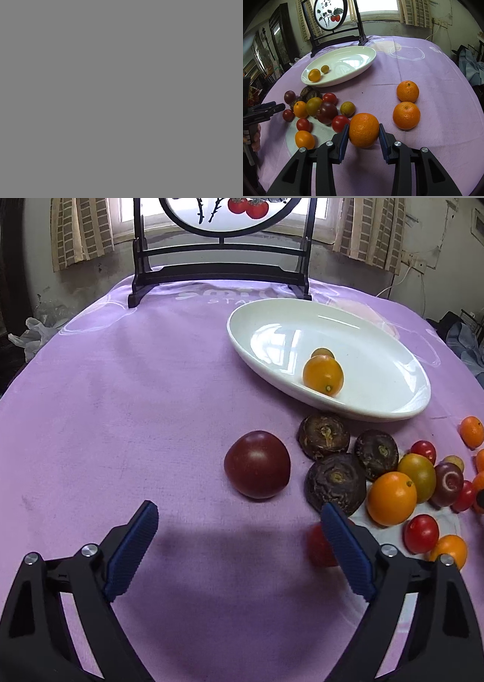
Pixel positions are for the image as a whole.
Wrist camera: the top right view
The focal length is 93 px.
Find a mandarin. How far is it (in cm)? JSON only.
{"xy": [364, 130], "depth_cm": 9.5}
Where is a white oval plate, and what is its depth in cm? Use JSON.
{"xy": [339, 65], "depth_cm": 29.1}
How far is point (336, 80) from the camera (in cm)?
18.5
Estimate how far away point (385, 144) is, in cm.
7.7
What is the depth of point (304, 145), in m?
0.110
